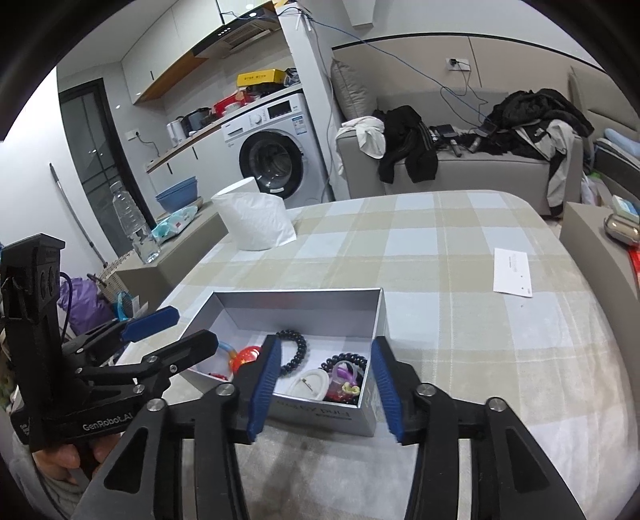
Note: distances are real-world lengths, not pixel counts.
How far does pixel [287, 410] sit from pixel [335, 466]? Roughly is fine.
57 millimeters
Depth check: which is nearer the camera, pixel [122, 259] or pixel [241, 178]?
pixel [122, 259]
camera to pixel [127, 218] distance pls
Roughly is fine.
422 millimeters
